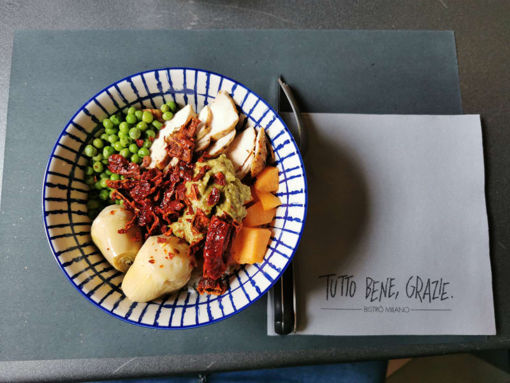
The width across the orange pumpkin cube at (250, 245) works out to 1.1 inches.
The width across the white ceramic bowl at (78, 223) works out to 8.1 inches.
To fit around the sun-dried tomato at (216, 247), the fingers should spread 0.7 inches.
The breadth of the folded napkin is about 8.2 inches.
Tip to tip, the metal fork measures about 9.1 inches.
